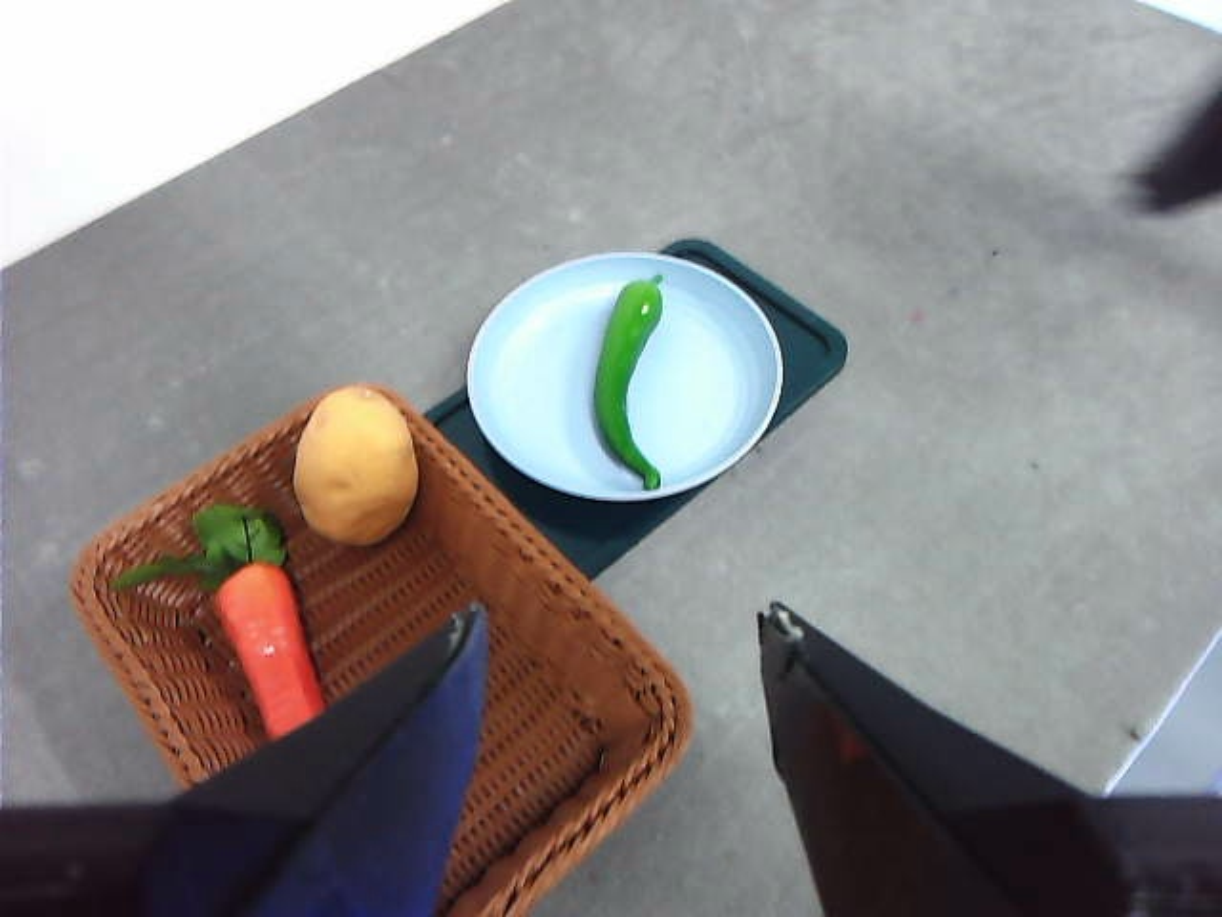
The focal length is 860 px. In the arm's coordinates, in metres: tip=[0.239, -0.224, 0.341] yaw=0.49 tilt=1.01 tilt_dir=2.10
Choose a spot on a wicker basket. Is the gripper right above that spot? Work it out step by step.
Wicker basket: at (587, 717)
Where the gripper would land: below the picture
Offset right in the picture ≈ -0.039 m
Offset up in the picture ≈ 0.105 m
Picture right, in the arm's axes = (cos(yaw), sin(yaw)) = (cos(0.49), sin(0.49)) = (0.882, 0.471)
Picture up, in the arm's axes = (-sin(yaw), cos(yaw)) = (-0.471, 0.882)
Move = offset right · picture right + offset up · picture up = -0.039 · (0.882, 0.471) + 0.105 · (-0.471, 0.882) = (-0.084, 0.074) m
New position = tip + move = (0.239, -0.224) + (-0.084, 0.074) = (0.155, -0.150) m
Distance to move = √((-0.084)² + 0.074²) = 0.112 m
Lined up (within 0.02 m)? 0.112 ≥ 0.02, so no
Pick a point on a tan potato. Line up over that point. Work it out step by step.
Tan potato: at (354, 476)
Where the gripper would land: below the picture
Offset right in the picture ≈ -0.156 m
Offset up in the picture ≈ 0.208 m
Picture right, in the arm's axes = (cos(yaw), sin(yaw)) = (cos(0.49), sin(0.49)) = (0.882, 0.471)
Picture up, in the arm's axes = (-sin(yaw), cos(yaw)) = (-0.471, 0.882)
Move = offset right · picture right + offset up · picture up = -0.156 · (0.882, 0.471) + 0.208 · (-0.471, 0.882) = (-0.236, 0.110) m
New position = tip + move = (0.239, -0.224) + (-0.236, 0.110) = (0.003, -0.114) m
Distance to move = √((-0.236)² + 0.110²) = 0.260 m
Already lined up (within 0.02 m)? 0.260 ≥ 0.02, so no
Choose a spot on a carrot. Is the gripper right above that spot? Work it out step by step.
Carrot: at (239, 562)
Where the gripper would land: below the picture
Offset right in the picture ≈ -0.223 m
Offset up in the picture ≈ 0.180 m
Picture right, in the arm's axes = (cos(yaw), sin(yaw)) = (cos(0.49), sin(0.49)) = (0.882, 0.471)
Picture up, in the arm's axes = (-sin(yaw), cos(yaw)) = (-0.471, 0.882)
Move = offset right · picture right + offset up · picture up = -0.223 · (0.882, 0.471) + 0.180 · (-0.471, 0.882) = (-0.281, 0.054) m
New position = tip + move = (0.239, -0.224) + (-0.281, 0.054) = (-0.042, -0.170) m
Distance to move = √((-0.281)² + 0.054²) = 0.286 m
Lined up (within 0.02 m)? 0.286 ≥ 0.02, so no
